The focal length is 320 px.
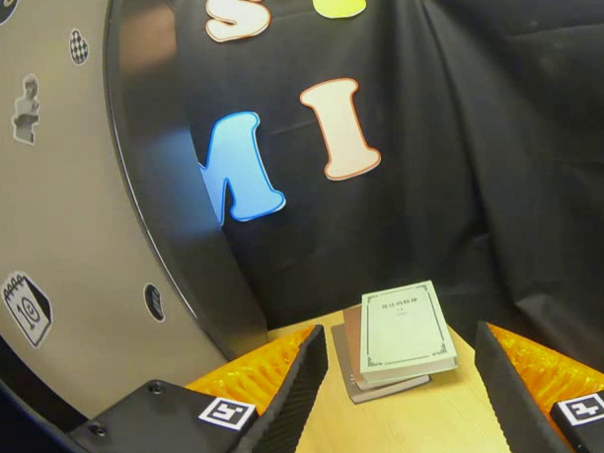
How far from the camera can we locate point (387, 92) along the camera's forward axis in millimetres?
812

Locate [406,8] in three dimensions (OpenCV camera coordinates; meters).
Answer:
(0.262, -0.756, 0.707)

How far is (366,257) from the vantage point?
90.5 centimetres

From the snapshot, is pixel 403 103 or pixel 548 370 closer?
pixel 548 370

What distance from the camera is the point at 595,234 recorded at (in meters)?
0.465

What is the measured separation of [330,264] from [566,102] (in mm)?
779

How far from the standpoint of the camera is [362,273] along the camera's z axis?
91.4cm

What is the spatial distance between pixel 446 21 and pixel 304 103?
49.7 cm

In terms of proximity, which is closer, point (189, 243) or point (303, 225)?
point (189, 243)

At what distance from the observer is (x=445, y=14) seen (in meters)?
0.641

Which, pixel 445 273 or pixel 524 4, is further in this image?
pixel 445 273

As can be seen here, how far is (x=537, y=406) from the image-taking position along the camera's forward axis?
0.063m

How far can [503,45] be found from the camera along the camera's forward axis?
0.523 meters

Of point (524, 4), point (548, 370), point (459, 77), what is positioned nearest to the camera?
point (548, 370)

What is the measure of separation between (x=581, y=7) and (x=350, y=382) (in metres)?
1.035

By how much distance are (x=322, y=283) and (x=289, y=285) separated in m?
0.095

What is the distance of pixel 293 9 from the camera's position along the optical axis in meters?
0.735

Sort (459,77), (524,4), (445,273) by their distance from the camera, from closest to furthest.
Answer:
(524,4)
(459,77)
(445,273)

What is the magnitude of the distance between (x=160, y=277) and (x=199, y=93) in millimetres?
624

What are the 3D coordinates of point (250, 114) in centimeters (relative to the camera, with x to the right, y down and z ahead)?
(-15.2, -32.4, 78.4)

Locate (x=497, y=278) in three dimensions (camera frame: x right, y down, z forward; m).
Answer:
(0.559, 0.190, 0.782)

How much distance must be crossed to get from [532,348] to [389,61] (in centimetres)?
93.6

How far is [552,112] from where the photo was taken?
48.0 cm
